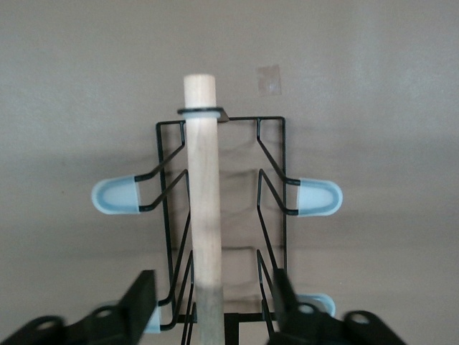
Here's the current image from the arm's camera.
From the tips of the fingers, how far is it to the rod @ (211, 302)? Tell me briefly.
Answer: The Euclidean distance from the gripper fingertips to the rod @ (211, 302) is 31 mm.
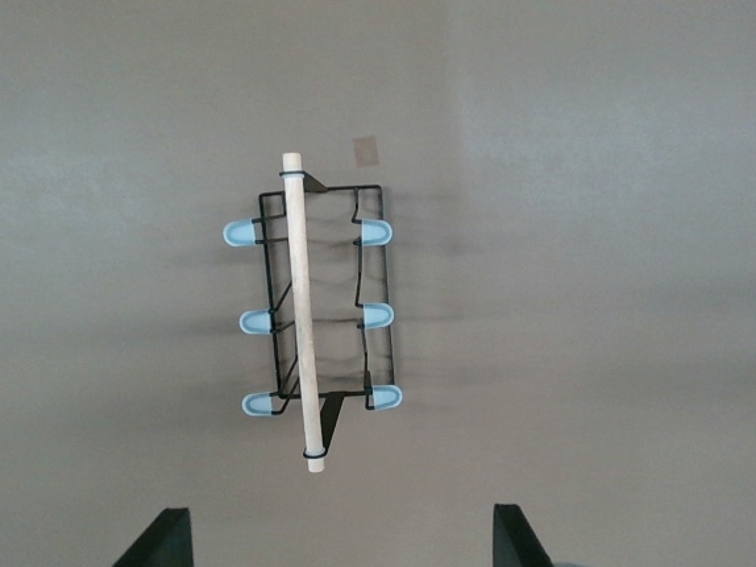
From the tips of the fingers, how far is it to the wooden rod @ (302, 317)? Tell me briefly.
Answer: The Euclidean distance from the gripper fingertips to the wooden rod @ (302, 317) is 223 mm.
